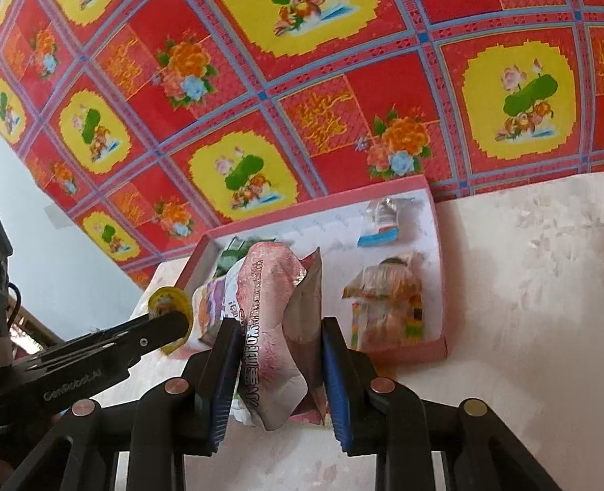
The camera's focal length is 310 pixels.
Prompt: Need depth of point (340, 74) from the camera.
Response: About 23.1 centimeters from the camera.

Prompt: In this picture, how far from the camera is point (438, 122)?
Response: Looks like 24.0 centimeters.

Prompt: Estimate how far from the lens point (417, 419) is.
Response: Looks like 6.3 centimeters.

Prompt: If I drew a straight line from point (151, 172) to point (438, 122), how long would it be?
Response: They're about 32.3 centimeters apart.

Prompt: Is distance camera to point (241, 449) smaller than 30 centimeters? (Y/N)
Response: Y

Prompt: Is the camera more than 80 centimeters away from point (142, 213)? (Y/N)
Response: N

